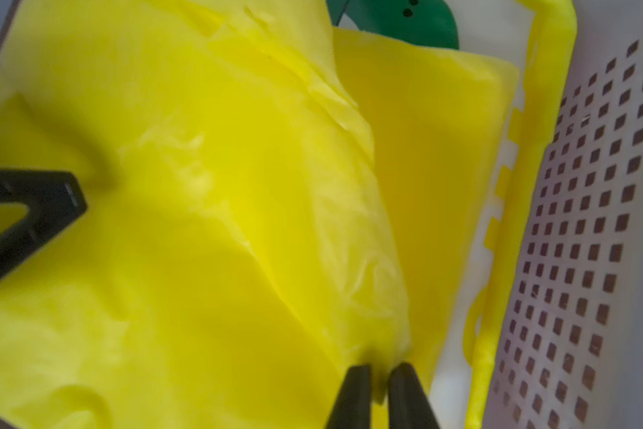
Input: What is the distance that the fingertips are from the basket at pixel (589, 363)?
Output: About 84 millimeters.
